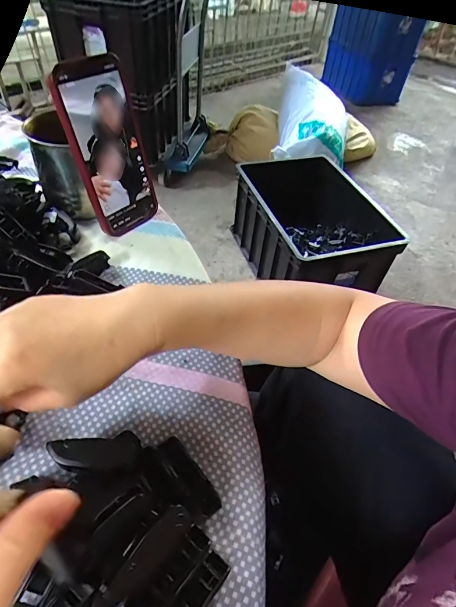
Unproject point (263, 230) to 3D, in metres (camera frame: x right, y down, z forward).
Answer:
(0.132, -0.274, 1.429)

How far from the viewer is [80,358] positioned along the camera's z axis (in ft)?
0.71

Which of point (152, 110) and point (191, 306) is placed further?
point (152, 110)

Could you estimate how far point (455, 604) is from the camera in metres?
0.21

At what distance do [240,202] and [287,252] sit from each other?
50.7 cm

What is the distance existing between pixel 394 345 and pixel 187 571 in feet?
0.65

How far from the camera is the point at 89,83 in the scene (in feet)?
1.16

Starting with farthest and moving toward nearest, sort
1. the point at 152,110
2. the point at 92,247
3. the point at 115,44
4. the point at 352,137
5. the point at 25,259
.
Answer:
the point at 352,137
the point at 152,110
the point at 115,44
the point at 92,247
the point at 25,259

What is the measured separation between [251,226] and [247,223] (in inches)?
2.38

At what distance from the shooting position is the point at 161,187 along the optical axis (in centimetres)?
203.4

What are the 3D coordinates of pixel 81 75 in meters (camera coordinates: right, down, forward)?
(-0.134, -0.208, 0.348)

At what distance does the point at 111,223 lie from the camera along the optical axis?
412 mm

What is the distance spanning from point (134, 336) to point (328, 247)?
123.6 centimetres

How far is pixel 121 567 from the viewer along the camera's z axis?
0.21m

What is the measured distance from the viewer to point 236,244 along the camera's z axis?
1.74 meters

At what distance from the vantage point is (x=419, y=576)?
248mm

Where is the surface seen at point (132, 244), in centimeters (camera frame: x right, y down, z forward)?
(-10.3, -6.4, 41.0)

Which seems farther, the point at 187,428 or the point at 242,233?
the point at 242,233

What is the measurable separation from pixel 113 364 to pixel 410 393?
0.20 meters

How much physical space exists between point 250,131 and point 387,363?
2.24m

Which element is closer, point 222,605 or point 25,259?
point 222,605

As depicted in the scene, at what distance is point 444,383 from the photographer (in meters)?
0.24

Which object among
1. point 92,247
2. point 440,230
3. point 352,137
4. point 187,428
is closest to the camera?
point 187,428
